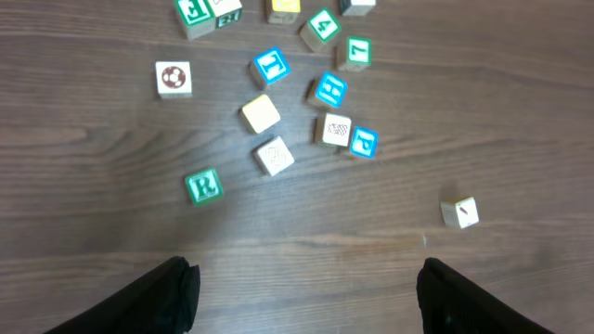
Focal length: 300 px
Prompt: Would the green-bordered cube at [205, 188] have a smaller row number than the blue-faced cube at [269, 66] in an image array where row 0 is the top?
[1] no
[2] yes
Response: 1

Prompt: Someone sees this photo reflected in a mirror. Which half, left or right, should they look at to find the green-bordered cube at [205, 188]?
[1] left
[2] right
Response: 2

